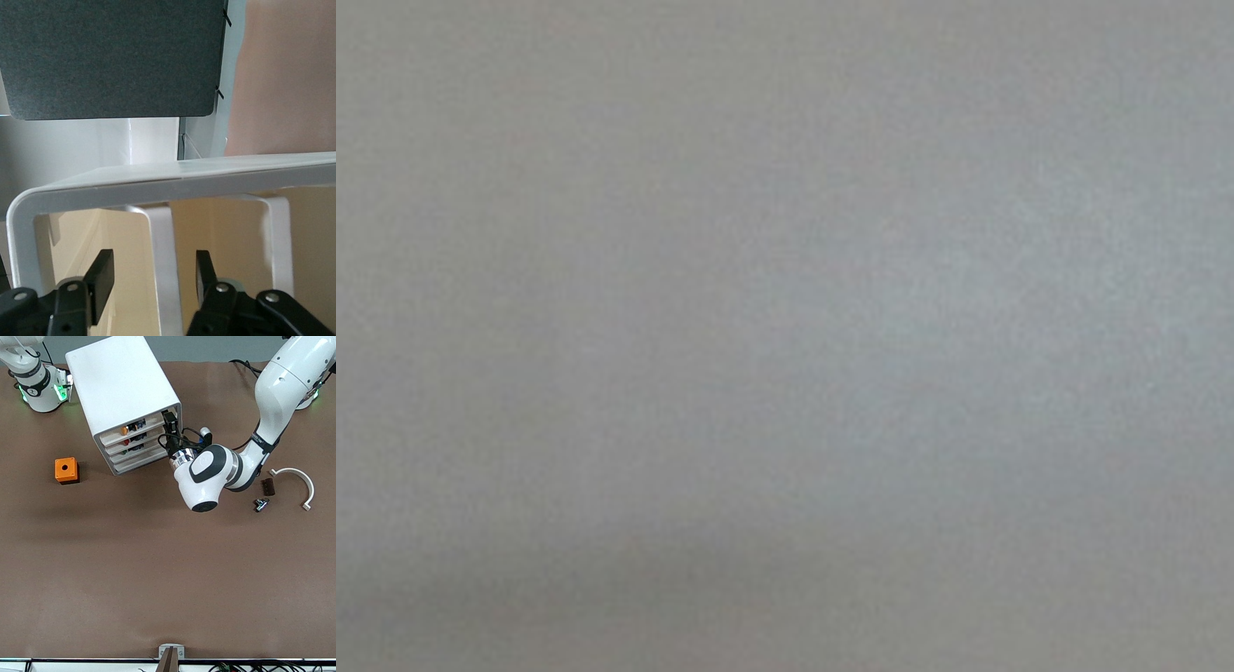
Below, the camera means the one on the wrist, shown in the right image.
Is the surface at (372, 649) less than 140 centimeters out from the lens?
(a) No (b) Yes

(b) Yes

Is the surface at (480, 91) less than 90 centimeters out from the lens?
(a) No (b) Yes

(b) Yes

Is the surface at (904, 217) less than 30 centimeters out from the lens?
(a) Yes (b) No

(b) No

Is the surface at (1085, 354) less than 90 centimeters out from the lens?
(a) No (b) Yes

(b) Yes

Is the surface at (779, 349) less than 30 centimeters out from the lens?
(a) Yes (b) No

(b) No

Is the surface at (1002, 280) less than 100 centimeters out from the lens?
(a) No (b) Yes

(b) Yes

